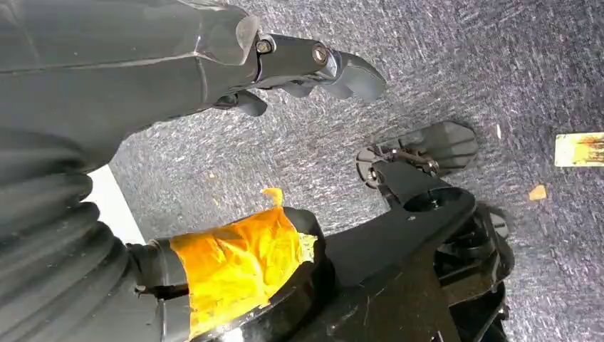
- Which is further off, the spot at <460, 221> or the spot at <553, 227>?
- the spot at <553, 227>
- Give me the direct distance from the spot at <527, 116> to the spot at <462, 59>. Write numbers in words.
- six inches
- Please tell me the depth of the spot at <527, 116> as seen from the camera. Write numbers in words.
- twenty-one inches
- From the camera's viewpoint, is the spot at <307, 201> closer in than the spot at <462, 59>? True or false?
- false
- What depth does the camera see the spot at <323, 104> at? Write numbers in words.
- twenty-nine inches
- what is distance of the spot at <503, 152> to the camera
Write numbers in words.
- twenty-three inches
